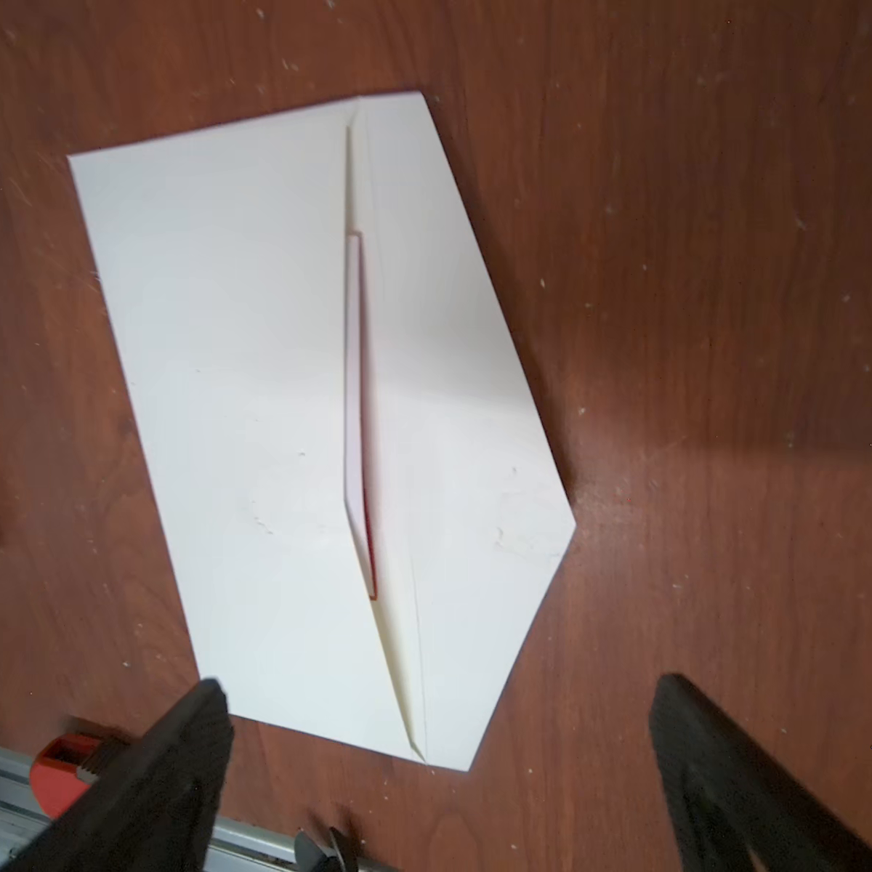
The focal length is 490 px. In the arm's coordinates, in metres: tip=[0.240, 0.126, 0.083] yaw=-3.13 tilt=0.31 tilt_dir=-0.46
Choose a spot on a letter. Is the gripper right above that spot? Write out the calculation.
Letter: pixel (356, 393)
Spot straight below the gripper: (494, 515)
Gap right in the image ~ -0.047 m
Gap up in the image ~ 0.036 m
Image right, in the arm's axes = (cos(yaw), sin(yaw)) = (cos(-3.13), sin(-3.13)) = (-1.000, -0.012)
Image up, in the arm's axes = (-sin(yaw), cos(yaw)) = (0.012, -1.000)
Move = gap right * image right + gap up * image up = -0.047 * (-1.000, -0.012) + 0.036 * (0.012, -1.000) = (0.047, -0.035) m
Target = tip + move = (0.240, 0.126) + (0.047, -0.035) = (0.287, 0.091) m
Length of the move = sqrt(0.047**2 + (-0.035)**2) = 0.059 m
Lined up (within 0.02 m)? 0.059 >= 0.02, so no
